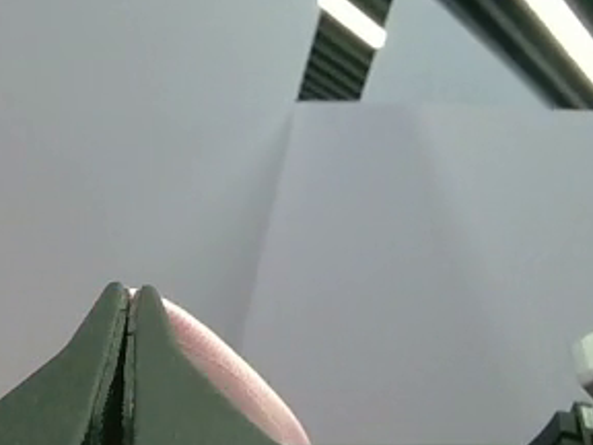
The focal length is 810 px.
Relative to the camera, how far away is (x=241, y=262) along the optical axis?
114.0 centimetres

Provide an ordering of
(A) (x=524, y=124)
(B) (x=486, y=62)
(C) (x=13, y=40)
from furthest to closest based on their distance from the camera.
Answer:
(B) (x=486, y=62) > (A) (x=524, y=124) > (C) (x=13, y=40)

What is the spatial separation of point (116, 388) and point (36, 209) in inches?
31.48

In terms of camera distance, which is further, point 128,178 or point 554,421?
point 128,178

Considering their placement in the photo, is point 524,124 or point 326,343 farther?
point 326,343

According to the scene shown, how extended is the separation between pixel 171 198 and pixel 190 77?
157 millimetres

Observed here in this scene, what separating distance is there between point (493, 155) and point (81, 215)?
1.665ft

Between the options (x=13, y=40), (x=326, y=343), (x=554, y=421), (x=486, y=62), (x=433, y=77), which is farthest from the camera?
(x=486, y=62)

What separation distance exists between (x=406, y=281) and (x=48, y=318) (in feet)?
1.487

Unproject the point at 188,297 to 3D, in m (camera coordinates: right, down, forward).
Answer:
(-0.145, 0.100, 1.065)

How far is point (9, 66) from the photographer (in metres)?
0.805

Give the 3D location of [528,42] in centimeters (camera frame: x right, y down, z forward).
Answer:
(122.6, -97.2, 455.8)

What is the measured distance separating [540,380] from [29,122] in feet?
2.075

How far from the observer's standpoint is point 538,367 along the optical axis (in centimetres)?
95.9

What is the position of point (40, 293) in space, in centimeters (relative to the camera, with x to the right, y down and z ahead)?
(-28.6, 8.0, 87.3)

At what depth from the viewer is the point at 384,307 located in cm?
107.1

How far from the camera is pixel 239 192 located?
1118 millimetres

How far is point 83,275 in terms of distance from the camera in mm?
919

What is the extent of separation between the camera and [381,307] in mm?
1073

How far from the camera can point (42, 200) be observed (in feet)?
2.821

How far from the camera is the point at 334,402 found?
107.8 centimetres

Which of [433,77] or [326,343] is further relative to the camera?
[433,77]
